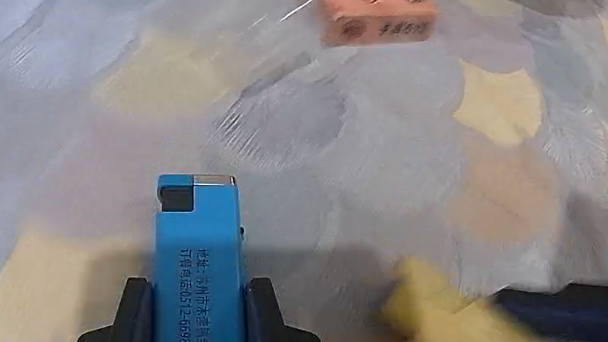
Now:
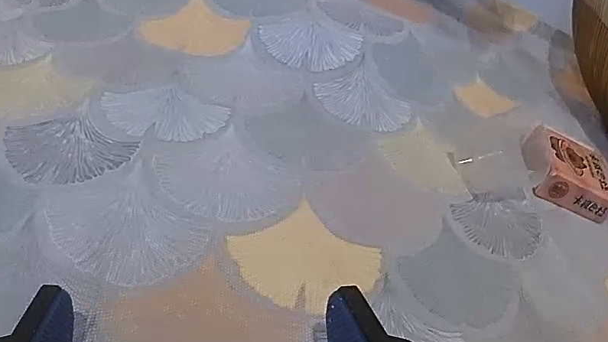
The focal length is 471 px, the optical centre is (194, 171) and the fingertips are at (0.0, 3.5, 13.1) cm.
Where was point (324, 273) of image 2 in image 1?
[74, 303]
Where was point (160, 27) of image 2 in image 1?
out of view
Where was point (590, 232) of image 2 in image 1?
[416, 60]
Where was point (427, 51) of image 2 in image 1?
out of view
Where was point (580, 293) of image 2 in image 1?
[423, 149]
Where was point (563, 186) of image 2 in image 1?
[356, 24]
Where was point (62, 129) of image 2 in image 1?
out of view
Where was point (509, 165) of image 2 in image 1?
[281, 26]
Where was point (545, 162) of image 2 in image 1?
[323, 5]
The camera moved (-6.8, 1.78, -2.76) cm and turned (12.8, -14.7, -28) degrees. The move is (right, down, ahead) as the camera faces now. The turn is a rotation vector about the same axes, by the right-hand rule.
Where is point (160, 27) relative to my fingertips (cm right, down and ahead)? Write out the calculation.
Same point in image 1: out of view, so can't triangulate
Depth ≈ 24.1 cm
Right of the camera ≈ -1.8 cm
Down from the camera ≈ -7.6 cm
From the fingertips = (right, down, depth) − fingertips = (-1.8, -7.6, 24.1) − (0.0, 3.5, 13.1) = (-1.8, -11.1, 11.0) cm
Between the fingers? no
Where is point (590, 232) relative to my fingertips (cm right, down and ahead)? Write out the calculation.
Same point in image 1: (416, 60)
Lens distortion: too large to triangulate
Depth ≈ 18.0 cm
Right of the camera ≈ 20.8 cm
Down from the camera ≈ 3.3 cm
From the fingertips = (right, down, depth) − fingertips = (20.8, 3.3, 18.0) − (0.0, 3.5, 13.1) = (20.8, -0.2, 4.9) cm
Between the fingers? no
